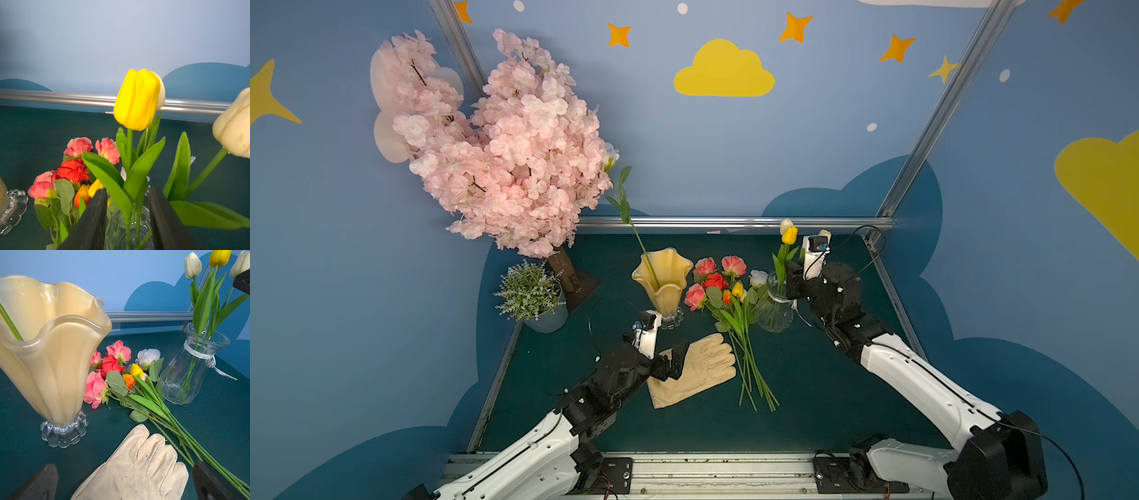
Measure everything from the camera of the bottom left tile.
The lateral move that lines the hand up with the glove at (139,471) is 26 millimeters to the right.
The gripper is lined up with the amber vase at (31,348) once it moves 69 millimeters to the left and 64 millimeters up.
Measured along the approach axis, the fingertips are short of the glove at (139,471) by 97 millimeters.
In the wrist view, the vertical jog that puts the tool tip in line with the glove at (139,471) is 158 millimeters down.
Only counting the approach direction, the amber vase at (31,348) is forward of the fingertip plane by 41 millimeters.
